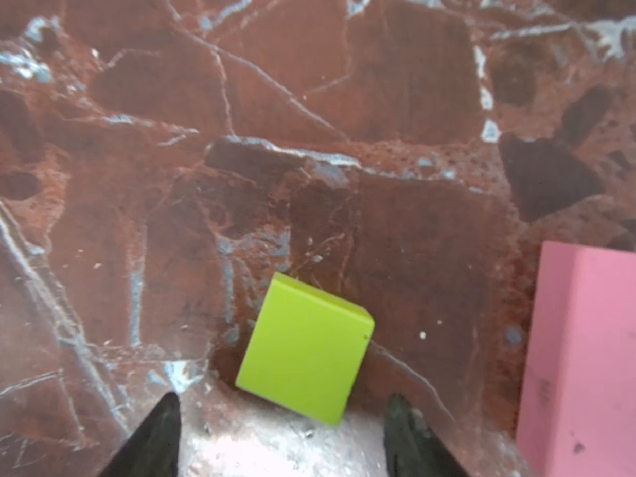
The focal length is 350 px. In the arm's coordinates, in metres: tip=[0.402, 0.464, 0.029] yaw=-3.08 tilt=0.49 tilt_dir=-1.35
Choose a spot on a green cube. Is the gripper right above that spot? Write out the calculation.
Green cube: at (305, 349)
Where the gripper would land: (276, 403)
Error right in the image ≈ 0.008 m
Error up in the image ≈ 0.015 m
Image right, in the arm's axes = (cos(yaw), sin(yaw)) = (cos(-3.08), sin(-3.08)) = (-0.998, -0.062)
Image up, in the arm's axes = (-sin(yaw), cos(yaw)) = (0.062, -0.998)
Move = error right * image right + error up * image up = 0.008 * (-0.998, -0.062) + 0.015 * (0.062, -0.998) = (-0.007, -0.015) m
New position = tip + move = (0.402, 0.464) + (-0.007, -0.015) = (0.395, 0.449) m
Distance to move = sqrt((-0.007)^2 + (-0.015)^2) = 0.017 m
Lined up (within 0.02 m)? 0.017 < 0.02, so yes
